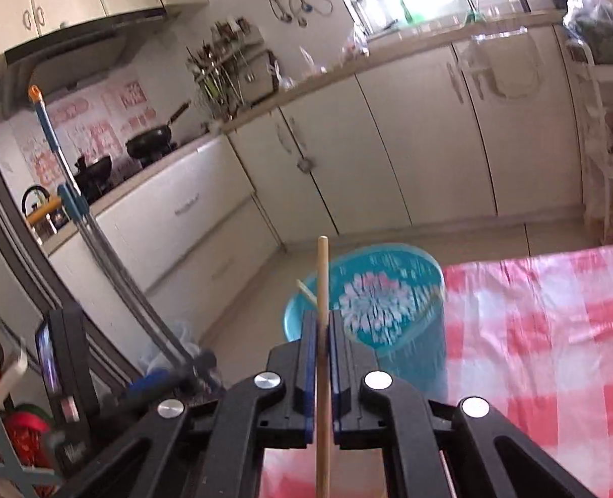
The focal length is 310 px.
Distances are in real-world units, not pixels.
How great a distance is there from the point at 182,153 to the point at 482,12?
154.7 cm

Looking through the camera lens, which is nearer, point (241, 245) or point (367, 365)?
point (367, 365)

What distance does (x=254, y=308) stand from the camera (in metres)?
1.406

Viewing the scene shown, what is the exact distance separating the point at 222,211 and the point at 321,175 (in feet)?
1.544

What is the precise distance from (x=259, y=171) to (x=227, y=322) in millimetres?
726

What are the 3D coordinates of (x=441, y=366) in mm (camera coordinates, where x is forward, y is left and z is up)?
(226, -110, -98)

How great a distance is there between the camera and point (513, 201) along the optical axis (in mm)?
956

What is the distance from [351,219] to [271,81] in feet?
3.034

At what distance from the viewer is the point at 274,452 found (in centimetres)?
30.2

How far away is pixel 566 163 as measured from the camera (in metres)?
0.756

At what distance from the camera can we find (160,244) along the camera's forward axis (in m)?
1.103

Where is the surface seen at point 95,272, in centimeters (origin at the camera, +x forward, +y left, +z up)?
(90.2, 74.2, -8.3)

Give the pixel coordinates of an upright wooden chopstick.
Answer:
[321, 435]

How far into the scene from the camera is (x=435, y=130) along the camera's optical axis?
0.958 meters

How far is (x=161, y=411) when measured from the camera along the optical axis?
6.4 cm

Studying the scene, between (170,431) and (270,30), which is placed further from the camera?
(270,30)

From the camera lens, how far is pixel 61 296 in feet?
1.153

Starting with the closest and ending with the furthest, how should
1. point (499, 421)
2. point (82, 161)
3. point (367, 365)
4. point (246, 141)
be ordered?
point (499, 421) → point (367, 365) → point (82, 161) → point (246, 141)
